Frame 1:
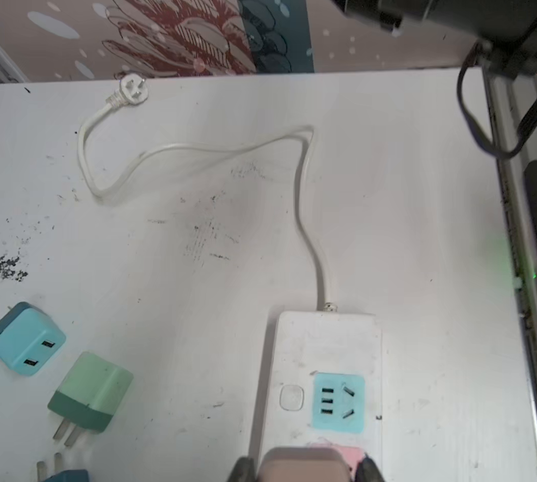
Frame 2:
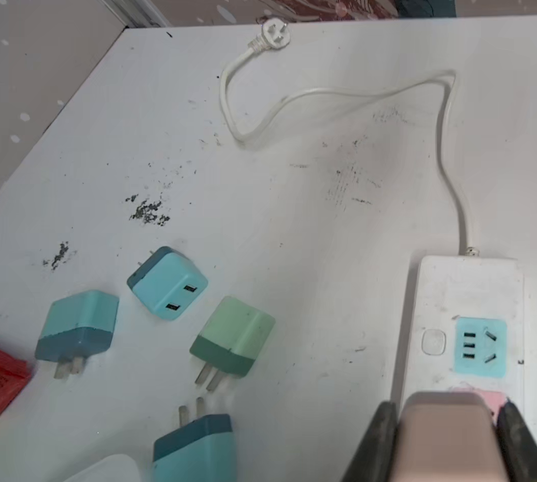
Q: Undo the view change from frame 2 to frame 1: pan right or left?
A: left
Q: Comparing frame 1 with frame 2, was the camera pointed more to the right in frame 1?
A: yes
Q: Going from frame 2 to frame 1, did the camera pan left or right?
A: right
